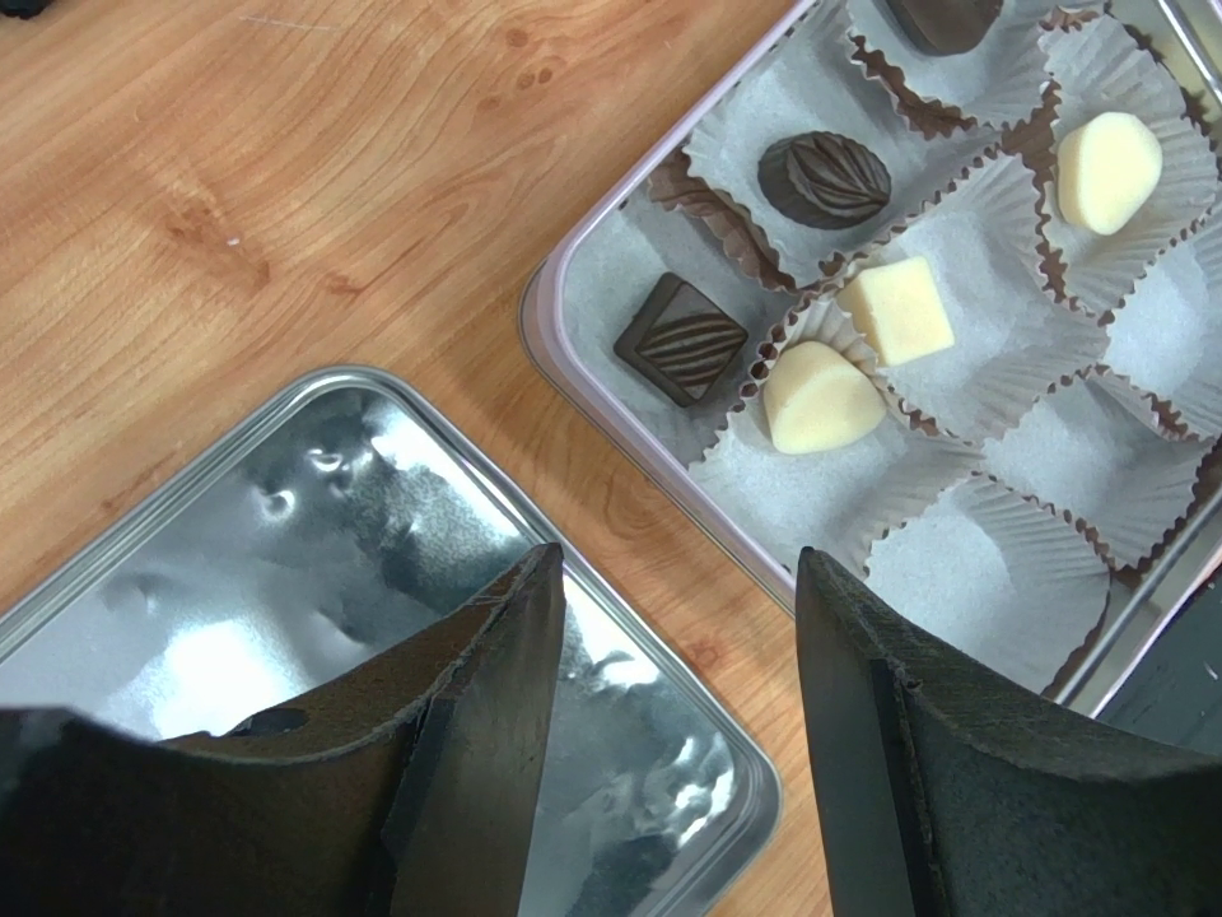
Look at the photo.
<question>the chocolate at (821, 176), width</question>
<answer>2.4 cm.</answer>
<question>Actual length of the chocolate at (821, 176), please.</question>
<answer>3.5 cm.</answer>
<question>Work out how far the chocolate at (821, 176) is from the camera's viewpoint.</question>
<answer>21.8 cm.</answer>
